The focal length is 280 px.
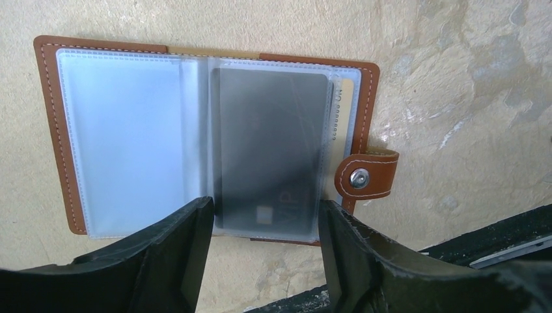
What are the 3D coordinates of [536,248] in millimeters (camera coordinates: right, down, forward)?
(153, 54, 166)

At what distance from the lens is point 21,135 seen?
156 mm

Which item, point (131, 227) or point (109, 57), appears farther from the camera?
point (131, 227)

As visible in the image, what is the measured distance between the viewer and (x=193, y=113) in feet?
0.445

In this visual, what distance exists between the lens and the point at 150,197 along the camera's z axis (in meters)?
0.149

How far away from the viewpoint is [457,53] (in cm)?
13.2

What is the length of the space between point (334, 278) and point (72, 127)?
139 mm

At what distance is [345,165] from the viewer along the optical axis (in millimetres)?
123

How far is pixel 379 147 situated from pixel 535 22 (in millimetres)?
87

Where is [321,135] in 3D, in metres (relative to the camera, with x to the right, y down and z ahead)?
(0.020, -0.011, 0.138)

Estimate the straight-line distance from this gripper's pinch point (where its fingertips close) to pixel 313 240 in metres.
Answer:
0.037

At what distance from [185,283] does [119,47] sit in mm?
113

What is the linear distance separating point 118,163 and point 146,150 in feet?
0.055

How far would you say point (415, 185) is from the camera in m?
0.153

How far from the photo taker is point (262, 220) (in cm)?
15.3

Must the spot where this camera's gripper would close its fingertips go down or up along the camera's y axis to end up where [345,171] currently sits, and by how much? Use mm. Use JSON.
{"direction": "up", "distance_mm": 19}

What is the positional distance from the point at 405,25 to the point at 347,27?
2.7 centimetres

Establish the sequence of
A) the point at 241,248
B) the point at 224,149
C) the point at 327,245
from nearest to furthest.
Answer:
1. the point at 327,245
2. the point at 224,149
3. the point at 241,248

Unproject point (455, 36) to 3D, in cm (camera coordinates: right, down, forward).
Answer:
(8.2, -5.7, 13.0)

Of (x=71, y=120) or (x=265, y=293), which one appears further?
(x=265, y=293)

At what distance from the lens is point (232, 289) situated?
182mm

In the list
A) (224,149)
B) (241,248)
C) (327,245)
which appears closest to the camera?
(327,245)

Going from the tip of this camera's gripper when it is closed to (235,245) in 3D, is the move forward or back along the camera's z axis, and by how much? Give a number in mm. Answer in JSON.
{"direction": "forward", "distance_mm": 23}

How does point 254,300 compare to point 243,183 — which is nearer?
point 243,183

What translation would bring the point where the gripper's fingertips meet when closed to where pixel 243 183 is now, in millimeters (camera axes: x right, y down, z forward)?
(-11, -11, -2)

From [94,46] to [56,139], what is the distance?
0.050 metres

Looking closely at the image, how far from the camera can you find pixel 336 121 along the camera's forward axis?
0.449ft
